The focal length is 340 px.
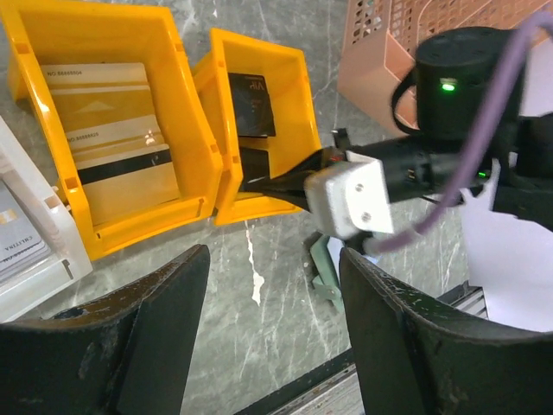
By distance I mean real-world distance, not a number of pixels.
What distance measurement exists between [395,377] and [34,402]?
65mm

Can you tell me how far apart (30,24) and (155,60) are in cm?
9.2

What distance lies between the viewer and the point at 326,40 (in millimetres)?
537

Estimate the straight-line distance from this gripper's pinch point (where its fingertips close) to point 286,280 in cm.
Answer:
28.4

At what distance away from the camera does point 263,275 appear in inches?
15.87

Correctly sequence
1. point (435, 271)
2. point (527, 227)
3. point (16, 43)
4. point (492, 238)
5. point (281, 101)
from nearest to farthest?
point (16, 43) → point (281, 101) → point (435, 271) → point (527, 227) → point (492, 238)

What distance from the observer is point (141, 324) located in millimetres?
73

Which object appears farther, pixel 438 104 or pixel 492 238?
pixel 492 238

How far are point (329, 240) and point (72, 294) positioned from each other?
311mm

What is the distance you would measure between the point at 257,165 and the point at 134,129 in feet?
0.500

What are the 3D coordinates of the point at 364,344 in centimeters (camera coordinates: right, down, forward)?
(2.6, 3.9, 9.8)

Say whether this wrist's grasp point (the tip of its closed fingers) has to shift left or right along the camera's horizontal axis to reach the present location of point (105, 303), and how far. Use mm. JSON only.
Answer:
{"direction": "left", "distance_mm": 42}

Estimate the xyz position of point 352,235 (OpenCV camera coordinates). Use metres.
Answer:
(0.049, 0.017, 0.220)

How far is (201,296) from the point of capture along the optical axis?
0.130m

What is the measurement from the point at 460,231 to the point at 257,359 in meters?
0.603

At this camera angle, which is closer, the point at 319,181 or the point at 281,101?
the point at 319,181

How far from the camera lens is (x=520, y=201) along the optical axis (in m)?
0.250

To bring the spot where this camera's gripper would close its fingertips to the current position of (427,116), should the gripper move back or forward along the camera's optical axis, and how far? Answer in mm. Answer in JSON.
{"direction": "forward", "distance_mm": 96}

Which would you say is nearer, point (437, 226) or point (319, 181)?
point (319, 181)

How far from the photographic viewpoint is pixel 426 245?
2.175ft

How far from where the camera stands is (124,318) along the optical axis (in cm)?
6.9

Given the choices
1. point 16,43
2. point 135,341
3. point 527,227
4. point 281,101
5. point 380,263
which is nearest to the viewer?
point 135,341

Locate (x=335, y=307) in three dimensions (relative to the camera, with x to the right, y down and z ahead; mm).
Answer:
(84, 137, 475)

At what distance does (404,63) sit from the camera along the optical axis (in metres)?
0.534

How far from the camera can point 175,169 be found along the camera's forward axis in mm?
334

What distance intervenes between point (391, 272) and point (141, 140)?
0.450 meters

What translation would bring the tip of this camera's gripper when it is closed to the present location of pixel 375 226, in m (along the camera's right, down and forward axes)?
(0.063, -0.008, 0.070)
